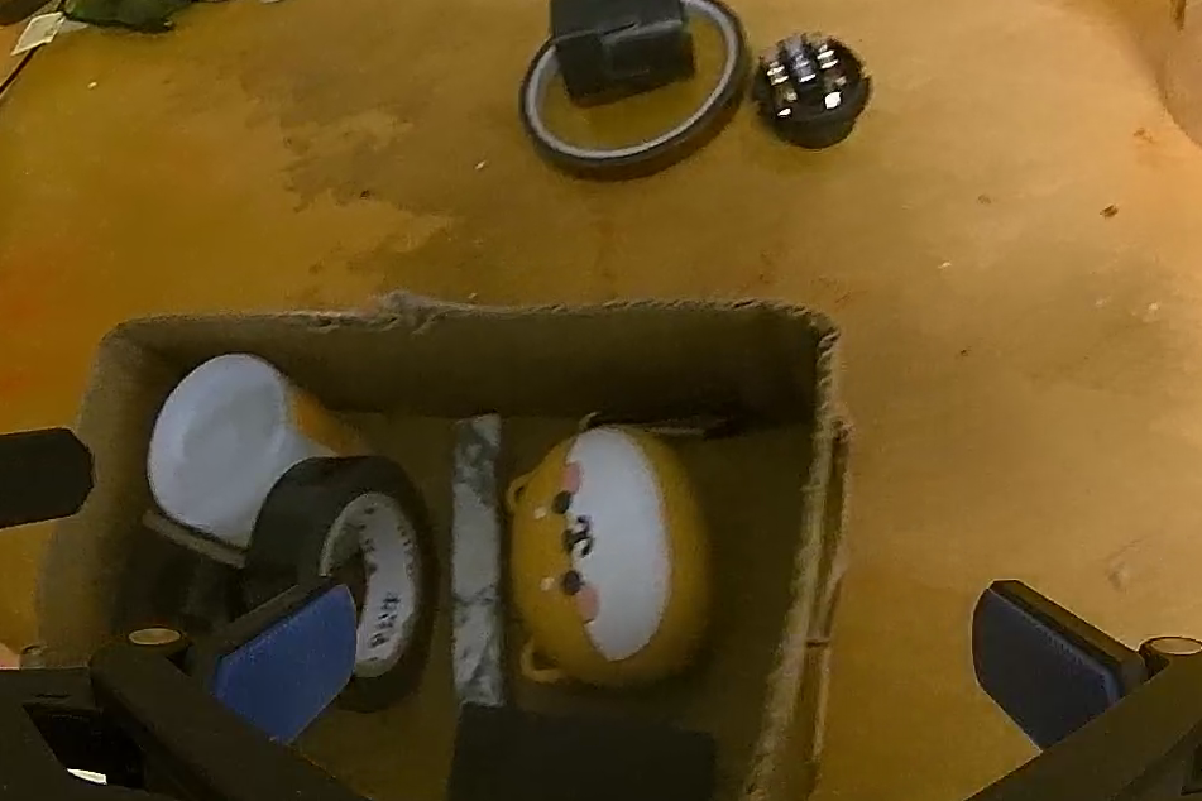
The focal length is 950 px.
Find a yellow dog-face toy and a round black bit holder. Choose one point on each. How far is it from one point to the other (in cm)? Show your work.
Yellow dog-face toy: at (611, 557), depth ≈ 22.9 cm
Round black bit holder: at (809, 86), depth ≈ 30.8 cm
Offset across the image ≈ 15.4 cm
Depth offset = 30.8 - 22.9 = 7.9 cm
Total distance = √(offset across the image² + depth offset²) = √(15.4² + 7.9²) = 17.3 cm
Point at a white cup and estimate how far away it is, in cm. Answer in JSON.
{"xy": [218, 441], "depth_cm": 25.9}
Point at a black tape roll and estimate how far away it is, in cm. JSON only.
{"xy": [358, 557], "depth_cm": 26.2}
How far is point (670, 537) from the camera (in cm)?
23.1
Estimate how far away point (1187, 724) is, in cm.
7.1
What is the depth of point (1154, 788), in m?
0.066
